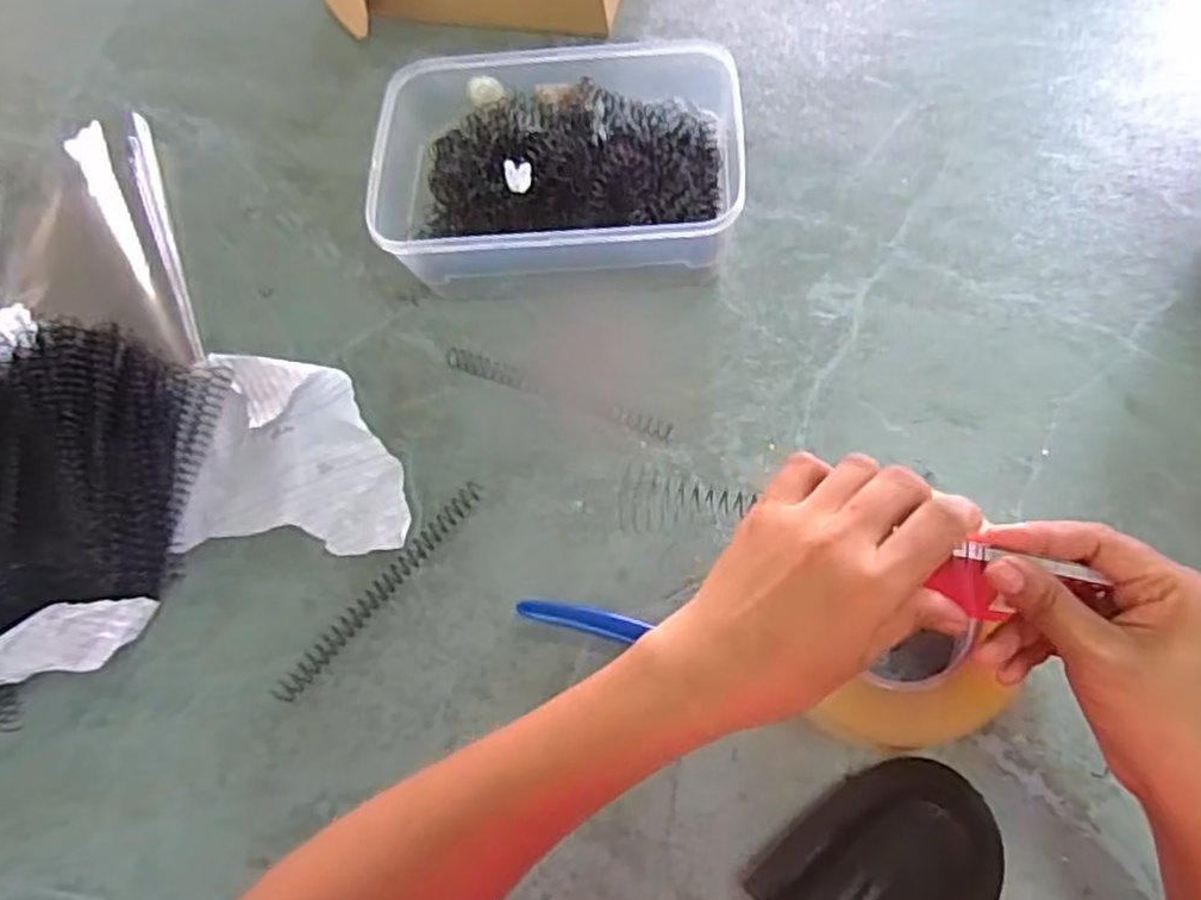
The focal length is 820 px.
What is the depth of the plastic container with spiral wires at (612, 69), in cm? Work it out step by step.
Edges: (367, 175), (745, 151)
True span ≈ 25.2 cm
Span in the image = √((745 - 367)² + (175 - 151)²) = 379 px
Distance = focal length · true span / span in the image = 820 · 25.2 / 379 = 54.5 cm
